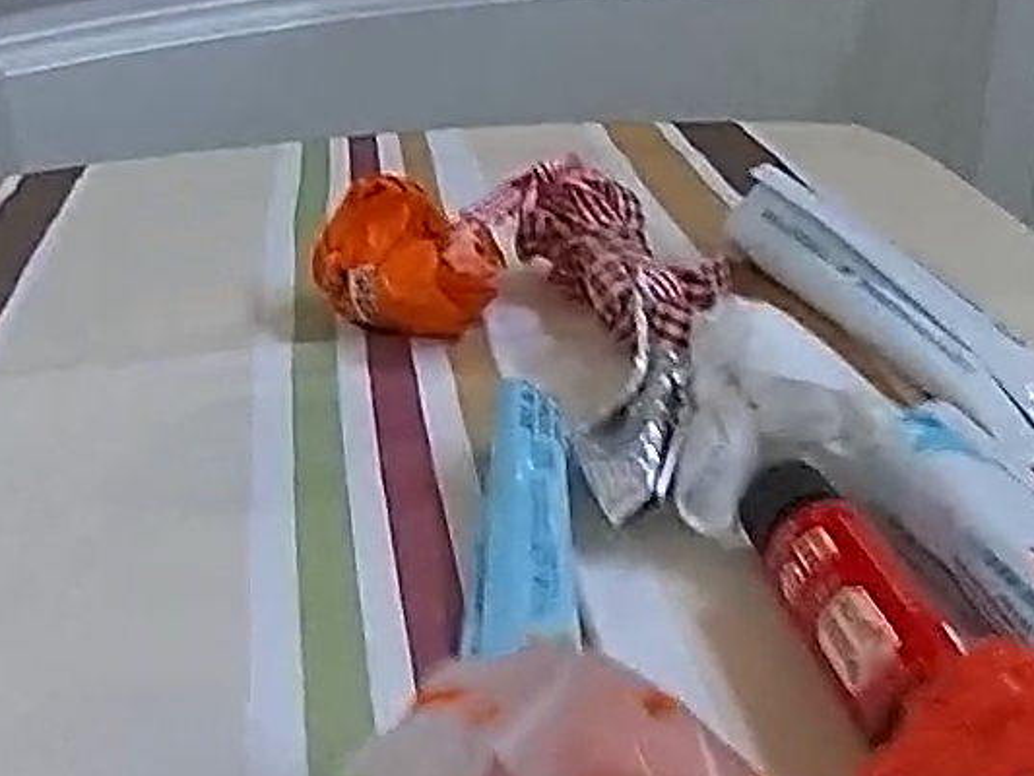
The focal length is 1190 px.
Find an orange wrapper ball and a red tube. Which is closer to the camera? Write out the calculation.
Orange wrapper ball: at (400, 260), depth ≈ 31.1 cm
Red tube: at (837, 596), depth ≈ 19.8 cm
Compare the depths: 19.8 < 31.1
Closer to the camera: red tube
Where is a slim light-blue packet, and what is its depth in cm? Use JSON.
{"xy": [520, 518], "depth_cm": 23.4}
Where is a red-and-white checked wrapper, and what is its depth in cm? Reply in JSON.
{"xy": [606, 239], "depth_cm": 32.4}
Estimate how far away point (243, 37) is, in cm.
65.3
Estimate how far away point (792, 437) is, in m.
0.240
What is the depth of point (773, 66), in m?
0.778
